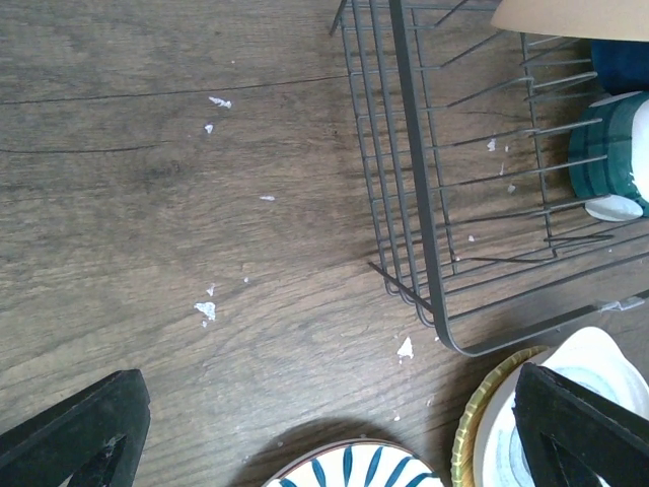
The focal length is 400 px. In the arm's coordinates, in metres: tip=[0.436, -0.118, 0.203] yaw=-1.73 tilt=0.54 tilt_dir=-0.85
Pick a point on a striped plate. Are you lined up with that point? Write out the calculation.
Striped plate: pixel (352, 462)
Where the gripper would land: (231, 291)
Gap right in the picture: about 0.088 m
Gap up in the picture: about -0.136 m
Picture right, in the arm's axes = (cos(yaw), sin(yaw)) = (cos(-1.73), sin(-1.73)) = (-0.159, -0.987)
Picture up, in the arm's axes = (-sin(yaw), cos(yaw)) = (0.987, -0.159)
Move = gap right * picture right + gap up * picture up = 0.088 * (-0.159, -0.987) + (-0.136) * (0.987, -0.159) = (-0.148, -0.065) m
Target = tip + move = (0.436, -0.118) + (-0.148, -0.065) = (0.288, -0.183) m
Distance to move = sqrt((-0.148)^2 + (-0.065)^2) = 0.162 m
Lined up (within 0.02 m)? 0.162 >= 0.02, so no
